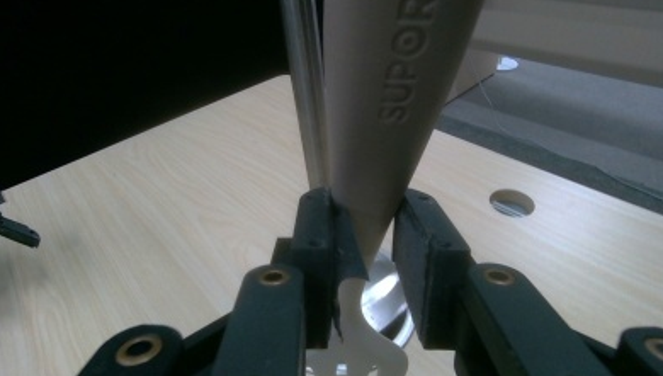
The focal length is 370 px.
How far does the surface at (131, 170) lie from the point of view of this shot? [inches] Looks like 22.0 in.
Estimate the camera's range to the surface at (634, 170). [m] The camera is 1.540 m from the surface at (634, 170).
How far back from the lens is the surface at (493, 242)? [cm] 39.1 cm or so.
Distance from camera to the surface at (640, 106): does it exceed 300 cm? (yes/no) No.
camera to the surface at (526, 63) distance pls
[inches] 95.4 in, roughly.
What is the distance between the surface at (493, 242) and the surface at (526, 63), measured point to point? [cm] That's roughly 247.0 cm.
